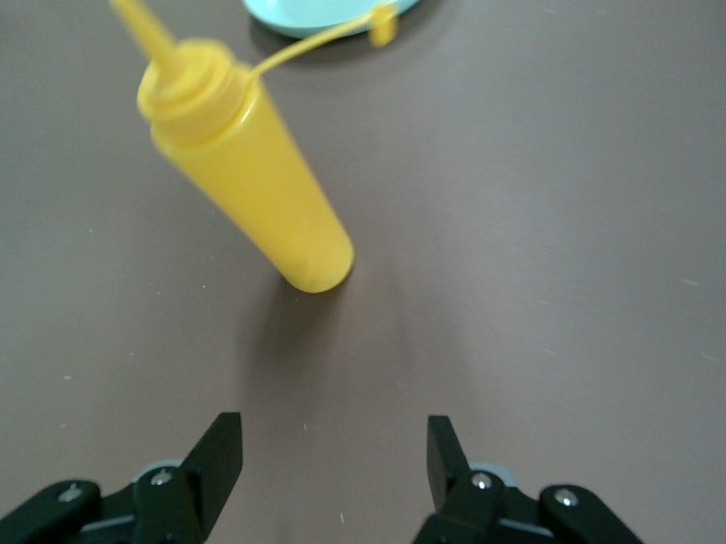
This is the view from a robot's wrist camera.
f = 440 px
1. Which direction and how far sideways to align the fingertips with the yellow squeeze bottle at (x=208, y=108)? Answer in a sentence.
The side-to-side move that centers the gripper on the yellow squeeze bottle at (x=208, y=108) is 4.3 cm to the left.
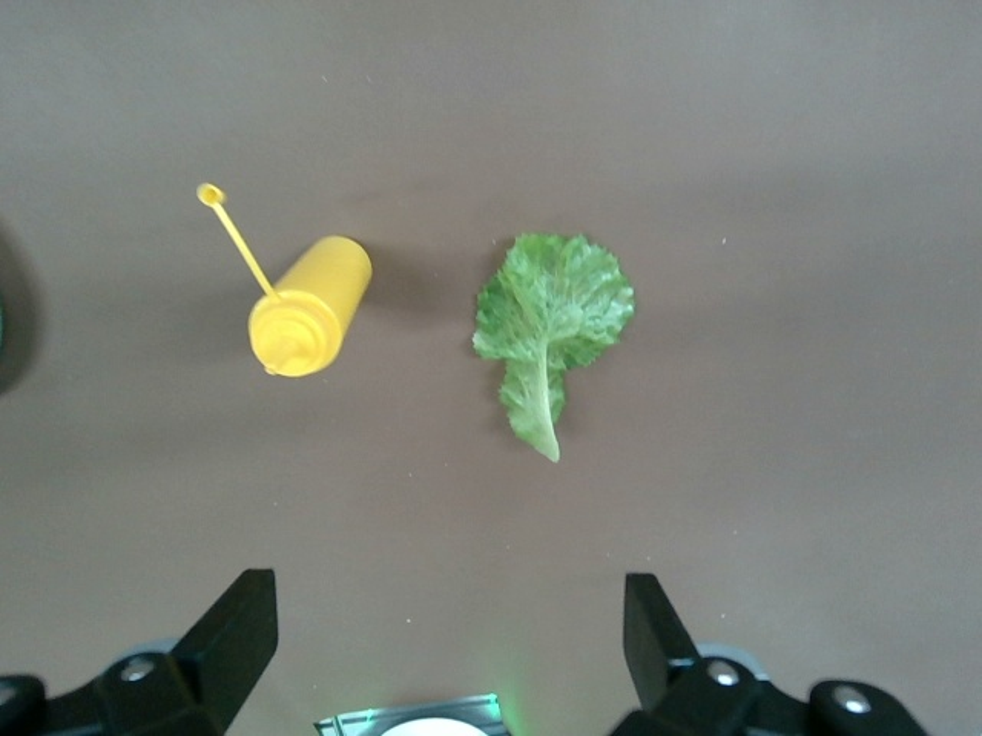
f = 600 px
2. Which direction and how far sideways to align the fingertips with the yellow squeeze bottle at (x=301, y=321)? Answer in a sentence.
The side-to-side move that centers the gripper on the yellow squeeze bottle at (x=301, y=321) is 8.5 cm to the left.
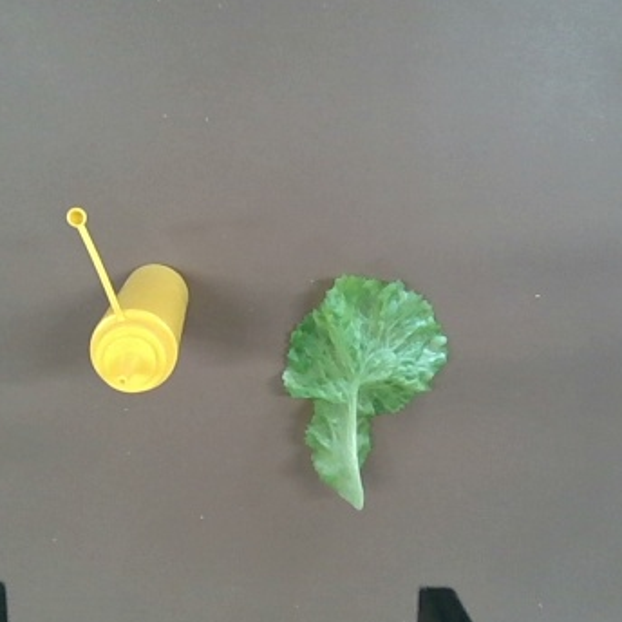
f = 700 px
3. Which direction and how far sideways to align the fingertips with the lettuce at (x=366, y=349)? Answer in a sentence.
The side-to-side move that centers the gripper on the lettuce at (x=366, y=349) is 8.8 cm to the right.
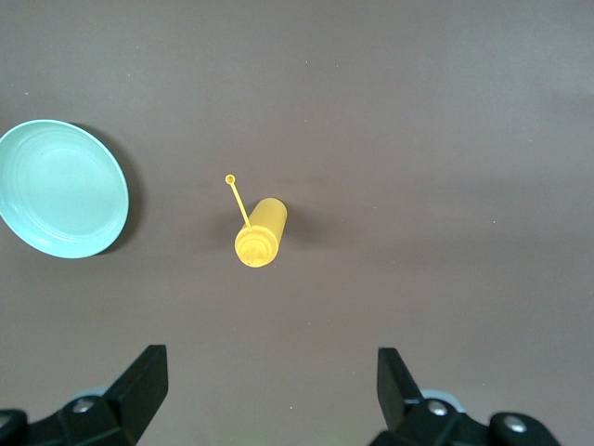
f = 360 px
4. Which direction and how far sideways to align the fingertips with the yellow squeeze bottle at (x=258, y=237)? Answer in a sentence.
The side-to-side move that centers the gripper on the yellow squeeze bottle at (x=258, y=237) is 3.0 cm to the left.
